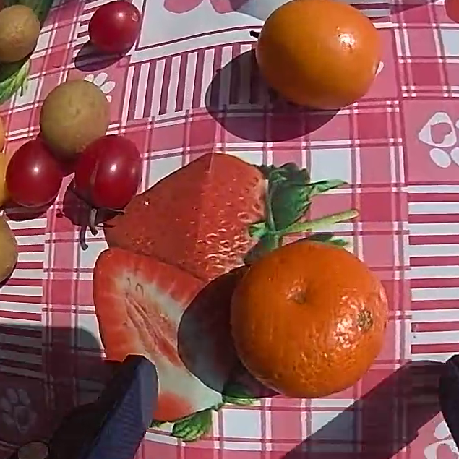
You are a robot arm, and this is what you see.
When the mandarin seen at [309, 311] is pulled away from the red cherry tomato seen at [113, 27], which side of the mandarin seen at [309, 311] goes first, right or left? Format: JSON -> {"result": "right"}
If the column index for the mandarin seen at [309, 311] were accidentally copied from the red cherry tomato seen at [113, 27], would it be too large or too small, with columns numbered left to right? Format: JSON -> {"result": "too small"}
In a smallest-to-largest lineup, would putting the red cherry tomato seen at [113, 27] before the mandarin seen at [309, 311] be a mistake? Format: JSON -> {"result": "no"}
